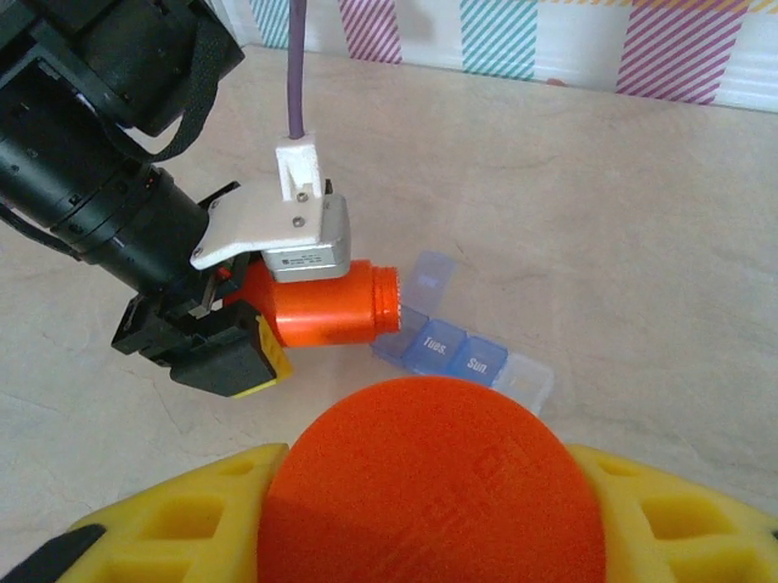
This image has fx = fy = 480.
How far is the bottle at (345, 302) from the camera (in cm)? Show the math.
Real size ≈ 8.4 cm
Edges: (249, 304), (400, 302)
Size in pixels = √((400 − 249)² + (304 − 302)²) = 151 px
Depth = focal length × real size / size in pixels = 480 × 8.4 / 151 = 26.7 cm
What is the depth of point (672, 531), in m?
0.066
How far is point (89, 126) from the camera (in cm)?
20.7
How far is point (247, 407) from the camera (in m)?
0.328
